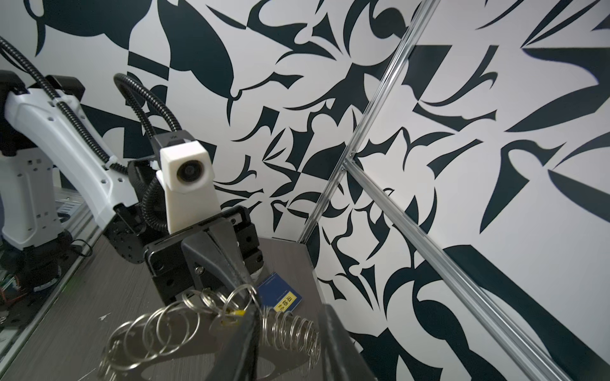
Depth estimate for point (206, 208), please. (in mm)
Close to 213 mm.
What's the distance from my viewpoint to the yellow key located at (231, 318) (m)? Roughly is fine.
0.13 m or so.
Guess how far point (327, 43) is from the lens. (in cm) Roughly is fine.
Approximately 64 cm.
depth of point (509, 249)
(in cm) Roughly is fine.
Close to 37 cm.
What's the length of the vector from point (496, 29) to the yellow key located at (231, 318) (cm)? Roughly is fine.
Just about 71 cm.
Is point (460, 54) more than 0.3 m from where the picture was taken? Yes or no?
yes
